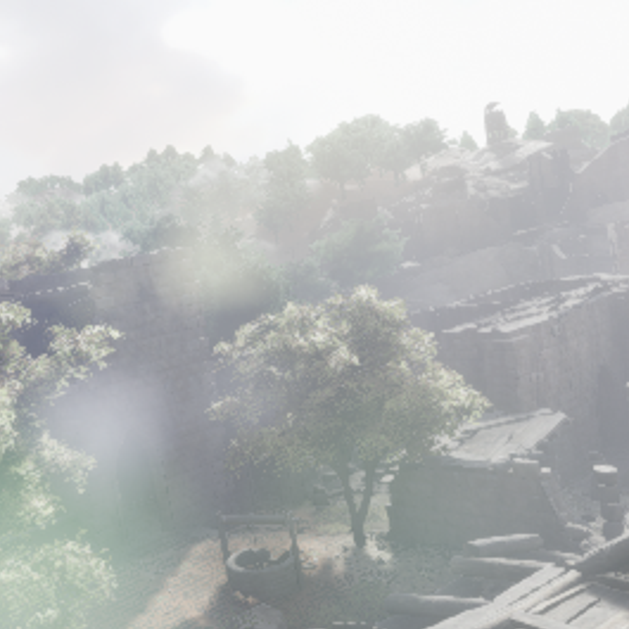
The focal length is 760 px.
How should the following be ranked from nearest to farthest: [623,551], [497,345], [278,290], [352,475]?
[623,551], [497,345], [352,475], [278,290]

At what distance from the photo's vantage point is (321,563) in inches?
858

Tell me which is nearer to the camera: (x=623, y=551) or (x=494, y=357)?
(x=623, y=551)

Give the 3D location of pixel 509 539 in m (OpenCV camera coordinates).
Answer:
(4.12, 5.13, 18.16)

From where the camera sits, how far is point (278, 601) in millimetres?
19778

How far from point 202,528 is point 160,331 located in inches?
277

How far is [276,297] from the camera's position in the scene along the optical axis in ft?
132

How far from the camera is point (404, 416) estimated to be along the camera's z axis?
73.0ft

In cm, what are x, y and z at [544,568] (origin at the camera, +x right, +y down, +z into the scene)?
(428, 503, 1595)

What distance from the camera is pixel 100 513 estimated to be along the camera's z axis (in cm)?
2388

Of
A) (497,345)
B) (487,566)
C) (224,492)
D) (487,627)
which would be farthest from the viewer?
(497,345)

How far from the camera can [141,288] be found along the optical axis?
84.4ft

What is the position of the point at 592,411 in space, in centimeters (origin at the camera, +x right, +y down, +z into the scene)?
(1168, 445, 3663)

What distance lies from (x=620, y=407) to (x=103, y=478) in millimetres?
25031

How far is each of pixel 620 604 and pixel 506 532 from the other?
22.7ft

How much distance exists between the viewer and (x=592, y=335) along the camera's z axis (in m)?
37.1

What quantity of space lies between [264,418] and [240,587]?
1160cm

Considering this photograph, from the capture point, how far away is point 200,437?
27.2 metres

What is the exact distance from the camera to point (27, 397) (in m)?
15.1

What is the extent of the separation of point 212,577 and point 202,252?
34.7m

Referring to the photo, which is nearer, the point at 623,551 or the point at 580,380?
the point at 623,551

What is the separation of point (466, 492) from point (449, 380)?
3.25 meters

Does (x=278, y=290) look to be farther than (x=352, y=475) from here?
Yes
